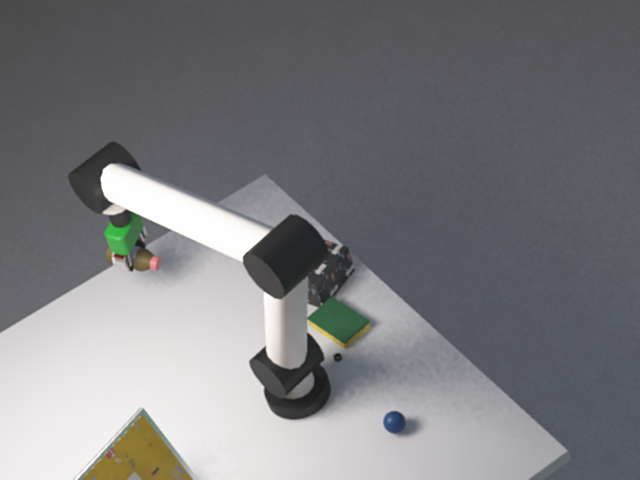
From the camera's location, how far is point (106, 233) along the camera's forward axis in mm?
2566

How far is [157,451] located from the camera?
2311mm

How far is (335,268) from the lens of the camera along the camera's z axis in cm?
263.1

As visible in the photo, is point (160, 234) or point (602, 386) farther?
point (160, 234)

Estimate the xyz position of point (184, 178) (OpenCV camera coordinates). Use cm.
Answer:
(-45.7, -20.7, 426.5)

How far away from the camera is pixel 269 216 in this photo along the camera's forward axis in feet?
9.457

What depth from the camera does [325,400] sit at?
244.8 cm

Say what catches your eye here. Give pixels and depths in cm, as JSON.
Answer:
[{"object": "sponge", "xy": [339, 322], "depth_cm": 256.9}]

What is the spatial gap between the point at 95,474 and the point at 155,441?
132mm

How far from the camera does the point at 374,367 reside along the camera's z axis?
2.496 m

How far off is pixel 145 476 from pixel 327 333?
0.490 metres

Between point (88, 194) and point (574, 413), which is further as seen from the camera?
point (574, 413)

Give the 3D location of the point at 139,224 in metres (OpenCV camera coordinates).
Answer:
(-0.373, -0.032, 2.616)

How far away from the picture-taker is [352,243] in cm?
386.2

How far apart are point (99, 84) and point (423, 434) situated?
9.177 feet

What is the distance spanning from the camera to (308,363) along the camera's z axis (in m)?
2.389

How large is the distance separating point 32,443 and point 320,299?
0.651 m

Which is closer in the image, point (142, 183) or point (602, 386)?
point (142, 183)
